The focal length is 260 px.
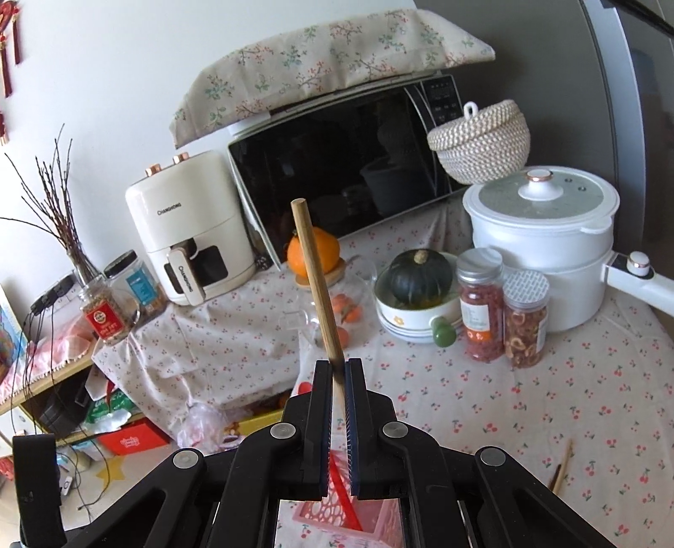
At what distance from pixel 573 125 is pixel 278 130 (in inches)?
22.56

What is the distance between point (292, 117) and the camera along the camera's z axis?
466mm

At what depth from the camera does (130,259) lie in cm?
59.1

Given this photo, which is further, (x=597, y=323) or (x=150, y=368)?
(x=150, y=368)

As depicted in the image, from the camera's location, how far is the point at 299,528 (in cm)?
27.1

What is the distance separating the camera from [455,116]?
517mm

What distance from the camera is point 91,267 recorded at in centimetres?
69.4

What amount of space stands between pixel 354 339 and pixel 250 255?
29.9cm

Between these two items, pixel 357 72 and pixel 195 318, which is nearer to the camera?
pixel 357 72

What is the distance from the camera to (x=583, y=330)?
348 mm

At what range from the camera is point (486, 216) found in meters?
0.349

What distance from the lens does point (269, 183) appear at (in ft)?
1.664

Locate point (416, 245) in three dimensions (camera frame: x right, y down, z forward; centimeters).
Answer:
(17.0, -8.2, 66.7)

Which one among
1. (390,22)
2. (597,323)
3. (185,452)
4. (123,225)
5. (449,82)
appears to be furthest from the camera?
(123,225)

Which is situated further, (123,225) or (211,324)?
(123,225)

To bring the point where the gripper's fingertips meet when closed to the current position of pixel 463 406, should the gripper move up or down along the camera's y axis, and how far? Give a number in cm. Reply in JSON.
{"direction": "down", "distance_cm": 11.6}

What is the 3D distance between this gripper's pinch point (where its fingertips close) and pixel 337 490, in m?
0.194

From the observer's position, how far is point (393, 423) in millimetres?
80

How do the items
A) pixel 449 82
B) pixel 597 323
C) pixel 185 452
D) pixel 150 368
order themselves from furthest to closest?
pixel 150 368, pixel 449 82, pixel 597 323, pixel 185 452

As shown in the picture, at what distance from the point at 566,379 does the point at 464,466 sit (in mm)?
359

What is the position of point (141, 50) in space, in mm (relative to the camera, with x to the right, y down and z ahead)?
(-534, -631, 535)

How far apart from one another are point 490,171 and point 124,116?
2.882 feet

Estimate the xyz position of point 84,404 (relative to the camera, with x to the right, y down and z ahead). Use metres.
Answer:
(-0.771, 0.365, 0.658)

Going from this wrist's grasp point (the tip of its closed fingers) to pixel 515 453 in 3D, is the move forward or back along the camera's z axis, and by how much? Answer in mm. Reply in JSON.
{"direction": "forward", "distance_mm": 136}

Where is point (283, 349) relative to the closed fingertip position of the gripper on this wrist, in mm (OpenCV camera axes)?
(-125, 110, 553)

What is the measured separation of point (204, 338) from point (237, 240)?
0.221 metres

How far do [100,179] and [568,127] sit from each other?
1.163 m
